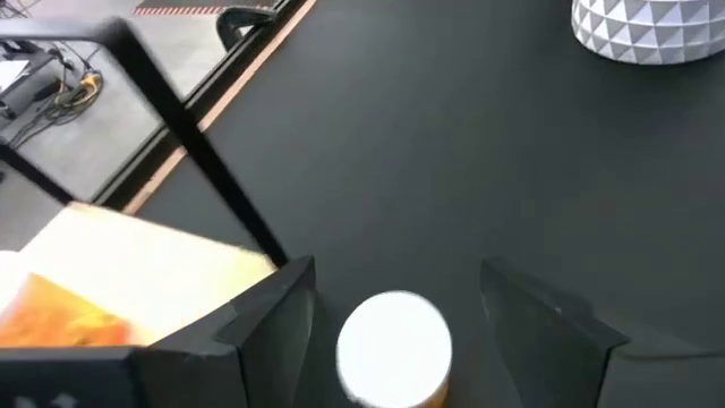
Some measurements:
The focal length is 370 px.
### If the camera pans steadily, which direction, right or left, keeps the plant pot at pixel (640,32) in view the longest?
right

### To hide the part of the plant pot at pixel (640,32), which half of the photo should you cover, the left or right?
right

